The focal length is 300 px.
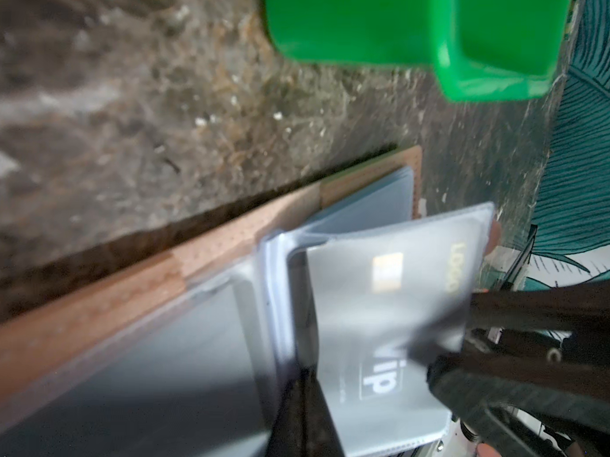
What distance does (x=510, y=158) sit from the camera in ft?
0.884

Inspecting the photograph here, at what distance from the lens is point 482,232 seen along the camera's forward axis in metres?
0.082

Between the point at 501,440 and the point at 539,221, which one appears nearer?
the point at 501,440

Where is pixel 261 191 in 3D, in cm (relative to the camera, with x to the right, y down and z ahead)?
(-1.1, -0.9, 7.3)

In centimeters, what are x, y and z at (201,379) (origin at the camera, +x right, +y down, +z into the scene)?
(-2.2, 3.0, 6.4)

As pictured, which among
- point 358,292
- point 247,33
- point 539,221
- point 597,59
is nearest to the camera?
point 247,33

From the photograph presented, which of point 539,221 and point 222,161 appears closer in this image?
point 222,161

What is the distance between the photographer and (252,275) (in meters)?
0.069

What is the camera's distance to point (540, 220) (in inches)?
21.38

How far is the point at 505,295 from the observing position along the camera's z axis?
9.8 cm

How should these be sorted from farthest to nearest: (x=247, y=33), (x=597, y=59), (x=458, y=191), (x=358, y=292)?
(x=597, y=59) > (x=458, y=191) > (x=358, y=292) > (x=247, y=33)

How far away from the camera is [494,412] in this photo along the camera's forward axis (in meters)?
0.088

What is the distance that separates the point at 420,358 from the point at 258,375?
2.10 inches

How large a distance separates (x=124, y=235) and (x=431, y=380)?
0.090 metres

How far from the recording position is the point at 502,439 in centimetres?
8.9

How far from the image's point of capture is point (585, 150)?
47.8 centimetres

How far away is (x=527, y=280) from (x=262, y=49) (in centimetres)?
69.5

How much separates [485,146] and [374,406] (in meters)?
0.179

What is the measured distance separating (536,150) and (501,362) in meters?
0.379

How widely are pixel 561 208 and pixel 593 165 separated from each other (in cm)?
7.5

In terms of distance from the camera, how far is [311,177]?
85 mm

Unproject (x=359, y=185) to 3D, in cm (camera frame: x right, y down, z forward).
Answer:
(1.7, -1.3, 9.5)

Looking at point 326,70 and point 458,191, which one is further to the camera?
point 458,191
